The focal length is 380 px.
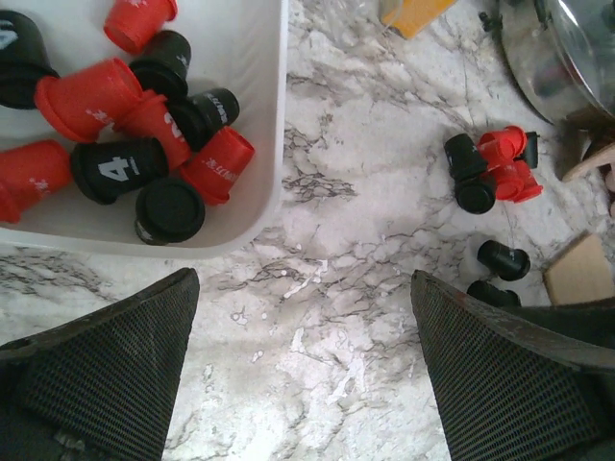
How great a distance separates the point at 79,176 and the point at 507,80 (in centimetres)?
51.4

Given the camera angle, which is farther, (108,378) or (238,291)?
(238,291)

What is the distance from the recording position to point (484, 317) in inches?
3.67

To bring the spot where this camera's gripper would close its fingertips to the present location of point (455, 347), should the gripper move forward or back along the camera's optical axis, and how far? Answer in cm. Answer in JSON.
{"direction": "back", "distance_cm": 4.5}

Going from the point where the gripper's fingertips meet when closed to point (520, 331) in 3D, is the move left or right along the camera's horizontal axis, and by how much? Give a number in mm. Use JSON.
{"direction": "right", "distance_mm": 55}

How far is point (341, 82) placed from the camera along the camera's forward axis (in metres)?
0.340

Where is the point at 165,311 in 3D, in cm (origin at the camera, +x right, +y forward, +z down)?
(-4.5, 11.8, 2.5)

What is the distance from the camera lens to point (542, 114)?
0.499 metres

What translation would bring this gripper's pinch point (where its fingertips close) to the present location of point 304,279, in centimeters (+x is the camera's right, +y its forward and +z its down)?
(0.4, 13.4, 1.8)

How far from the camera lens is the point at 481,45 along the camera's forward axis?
47.4 centimetres

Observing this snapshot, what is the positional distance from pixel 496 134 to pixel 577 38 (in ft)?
0.958

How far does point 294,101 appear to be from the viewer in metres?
0.309

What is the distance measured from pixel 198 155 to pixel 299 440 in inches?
7.98

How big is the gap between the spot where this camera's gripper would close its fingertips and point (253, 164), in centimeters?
10.8

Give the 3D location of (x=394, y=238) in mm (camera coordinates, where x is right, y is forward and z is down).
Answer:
(78, 338, 6)

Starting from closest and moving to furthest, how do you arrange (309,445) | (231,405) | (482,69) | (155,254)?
1. (155,254)
2. (231,405)
3. (309,445)
4. (482,69)

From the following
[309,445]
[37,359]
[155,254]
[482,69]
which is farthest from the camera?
[482,69]

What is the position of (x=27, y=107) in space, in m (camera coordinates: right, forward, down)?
(-0.152, 0.202, -0.068)

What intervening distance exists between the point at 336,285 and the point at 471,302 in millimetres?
194

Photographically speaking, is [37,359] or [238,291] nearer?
[37,359]

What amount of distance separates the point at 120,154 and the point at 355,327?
0.680 ft

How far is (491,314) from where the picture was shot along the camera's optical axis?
0.317ft

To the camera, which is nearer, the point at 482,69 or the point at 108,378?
the point at 108,378

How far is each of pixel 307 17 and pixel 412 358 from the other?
0.314 metres

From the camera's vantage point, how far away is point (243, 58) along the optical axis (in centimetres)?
27.4

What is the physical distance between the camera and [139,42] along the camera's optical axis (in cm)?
22.9

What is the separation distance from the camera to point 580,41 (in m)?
0.545
